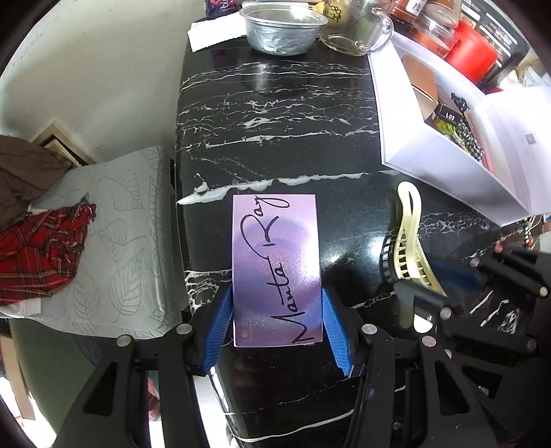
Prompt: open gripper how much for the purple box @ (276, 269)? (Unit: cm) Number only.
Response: 4.9

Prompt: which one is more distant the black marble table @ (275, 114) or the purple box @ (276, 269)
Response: black marble table

